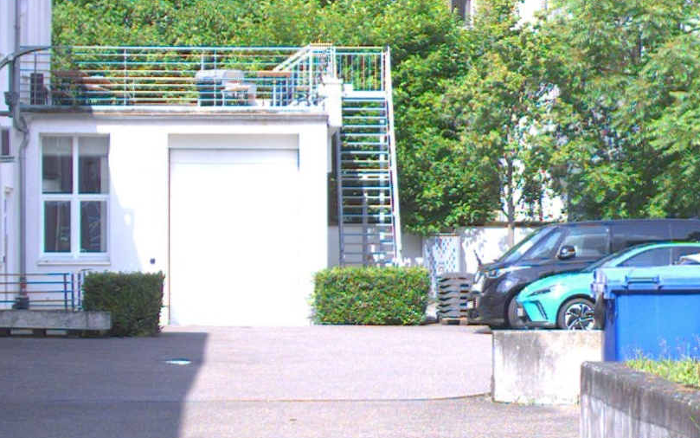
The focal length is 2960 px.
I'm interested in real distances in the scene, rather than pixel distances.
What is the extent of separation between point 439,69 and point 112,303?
21.8 metres

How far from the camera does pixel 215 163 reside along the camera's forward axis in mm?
56717

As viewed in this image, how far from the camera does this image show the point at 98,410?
26.4 meters

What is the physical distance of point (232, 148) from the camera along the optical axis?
56677mm

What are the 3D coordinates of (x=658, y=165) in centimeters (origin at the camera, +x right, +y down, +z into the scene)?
(654, -112, 6289)

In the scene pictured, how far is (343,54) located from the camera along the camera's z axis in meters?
66.7

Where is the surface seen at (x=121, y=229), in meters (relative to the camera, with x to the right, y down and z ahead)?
(-4.33, 0.21, 56.45)

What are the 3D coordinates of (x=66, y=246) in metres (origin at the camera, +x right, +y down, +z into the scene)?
(-5.30, 0.51, 55.89)

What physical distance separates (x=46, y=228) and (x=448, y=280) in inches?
301

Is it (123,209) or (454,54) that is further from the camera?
(454,54)

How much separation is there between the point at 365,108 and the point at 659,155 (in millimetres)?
9019

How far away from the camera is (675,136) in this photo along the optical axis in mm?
62079

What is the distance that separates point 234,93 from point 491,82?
7.33m

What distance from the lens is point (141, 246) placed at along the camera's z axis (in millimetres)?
56096

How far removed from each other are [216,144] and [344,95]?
8.21 meters

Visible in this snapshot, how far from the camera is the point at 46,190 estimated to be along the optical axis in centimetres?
5567

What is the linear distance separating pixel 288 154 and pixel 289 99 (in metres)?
9.65

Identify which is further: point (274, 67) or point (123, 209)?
point (274, 67)

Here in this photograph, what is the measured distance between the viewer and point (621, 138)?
6361 cm

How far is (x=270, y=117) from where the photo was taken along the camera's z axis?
5602 centimetres
